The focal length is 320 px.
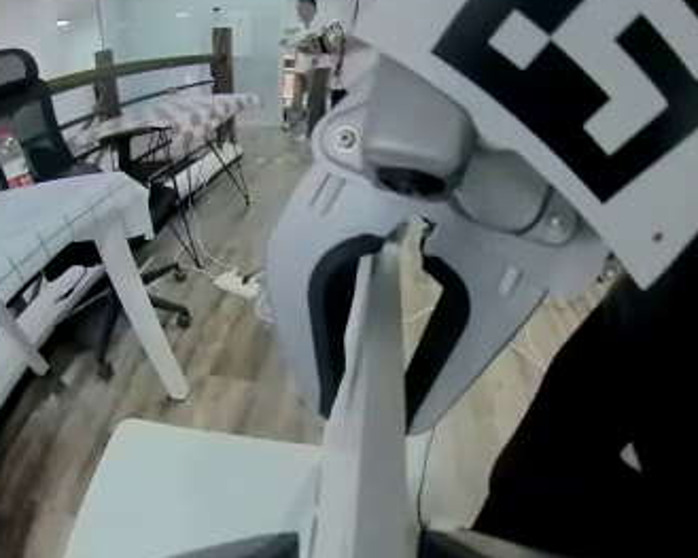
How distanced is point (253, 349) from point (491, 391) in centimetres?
93.3

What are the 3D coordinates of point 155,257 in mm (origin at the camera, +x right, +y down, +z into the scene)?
(-1044, -160, 1648)

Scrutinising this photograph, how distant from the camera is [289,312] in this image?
0.133 meters

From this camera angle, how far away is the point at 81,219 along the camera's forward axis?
0.511 m

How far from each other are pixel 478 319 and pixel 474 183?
0.169 feet

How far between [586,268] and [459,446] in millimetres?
1012

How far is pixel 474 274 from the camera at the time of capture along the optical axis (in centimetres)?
12.1

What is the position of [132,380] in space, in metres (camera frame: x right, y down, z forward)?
(-0.806, 0.331, 1.011)

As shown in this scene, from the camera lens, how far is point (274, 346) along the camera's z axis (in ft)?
3.918

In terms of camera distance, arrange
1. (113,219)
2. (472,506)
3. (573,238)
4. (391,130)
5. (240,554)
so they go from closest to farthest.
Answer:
(240,554) → (391,130) → (573,238) → (113,219) → (472,506)

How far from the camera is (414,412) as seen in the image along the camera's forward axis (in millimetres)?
133

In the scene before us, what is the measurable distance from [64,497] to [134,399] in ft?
1.324

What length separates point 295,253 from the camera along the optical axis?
0.128 m

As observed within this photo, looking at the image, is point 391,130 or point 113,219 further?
point 113,219

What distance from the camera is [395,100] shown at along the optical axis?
82mm

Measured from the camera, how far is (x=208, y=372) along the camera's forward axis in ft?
3.514

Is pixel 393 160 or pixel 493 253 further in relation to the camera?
pixel 493 253

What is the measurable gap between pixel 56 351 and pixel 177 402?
698 mm

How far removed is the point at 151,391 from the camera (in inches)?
38.71

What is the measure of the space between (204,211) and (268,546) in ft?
7.806

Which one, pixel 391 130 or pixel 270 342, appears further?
pixel 270 342

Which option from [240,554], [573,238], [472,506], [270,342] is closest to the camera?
[240,554]

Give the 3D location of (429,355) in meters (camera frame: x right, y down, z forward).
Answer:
(0.034, 0.031, 0.131)
